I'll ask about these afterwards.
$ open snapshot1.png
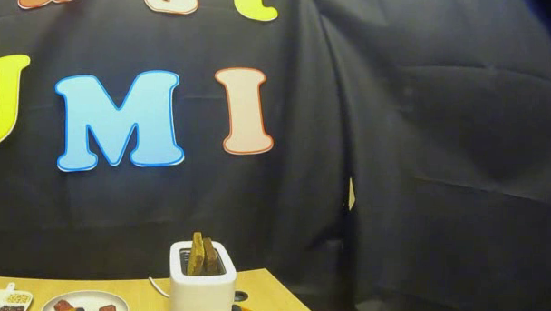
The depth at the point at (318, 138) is 38.5in.
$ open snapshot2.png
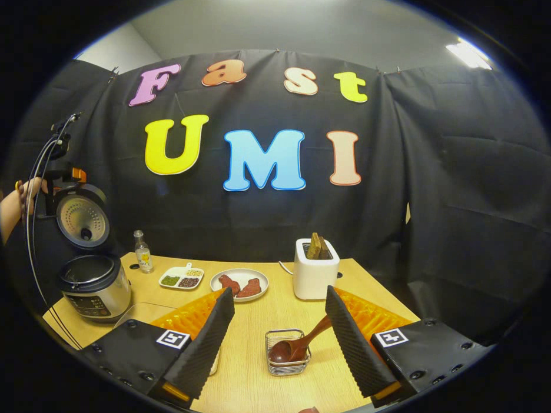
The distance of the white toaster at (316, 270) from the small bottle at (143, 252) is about 25.1in.
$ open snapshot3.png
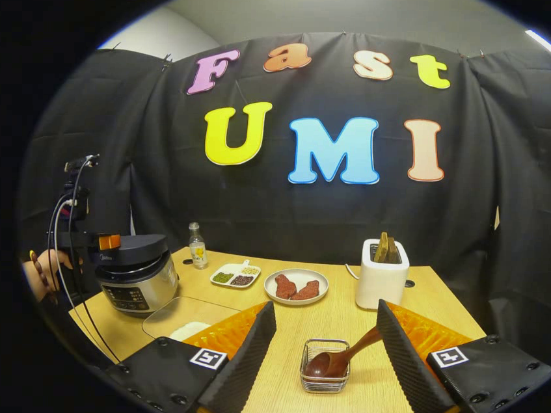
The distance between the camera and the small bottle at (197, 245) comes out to 29.5in.
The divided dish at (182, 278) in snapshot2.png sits 23.1in from the camera.
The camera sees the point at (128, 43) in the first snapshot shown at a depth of 28.4in.
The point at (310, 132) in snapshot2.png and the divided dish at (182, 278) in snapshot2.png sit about 34.6in from each other.
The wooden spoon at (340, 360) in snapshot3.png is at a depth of 8.5in.
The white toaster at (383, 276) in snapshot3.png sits 16.1in from the camera.
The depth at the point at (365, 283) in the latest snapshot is 17.2in.
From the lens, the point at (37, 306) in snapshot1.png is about 15.9in away.
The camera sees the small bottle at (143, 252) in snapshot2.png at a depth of 22.8in.
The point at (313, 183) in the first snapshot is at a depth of 37.8in.
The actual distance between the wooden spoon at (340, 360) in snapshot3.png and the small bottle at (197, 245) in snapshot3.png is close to 26.1in.
